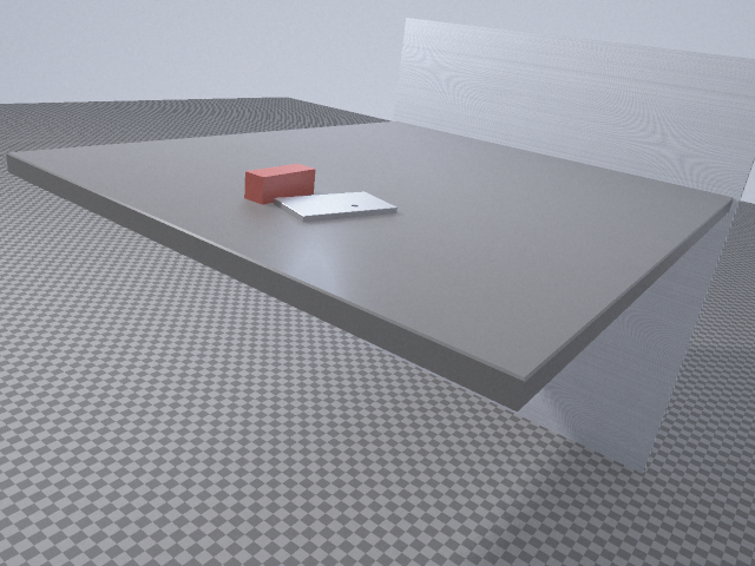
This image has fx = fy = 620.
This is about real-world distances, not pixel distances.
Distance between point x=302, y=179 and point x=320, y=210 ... 8.8 centimeters
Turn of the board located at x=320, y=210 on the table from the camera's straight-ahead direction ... 51 deg
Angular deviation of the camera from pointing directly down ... 67 deg
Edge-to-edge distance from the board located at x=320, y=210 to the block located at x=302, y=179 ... 0.5 centimeters
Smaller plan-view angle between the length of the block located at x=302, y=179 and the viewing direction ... 34 deg
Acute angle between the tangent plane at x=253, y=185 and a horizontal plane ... 90 deg
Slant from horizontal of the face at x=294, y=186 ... 90 deg
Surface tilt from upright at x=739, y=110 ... 0 deg
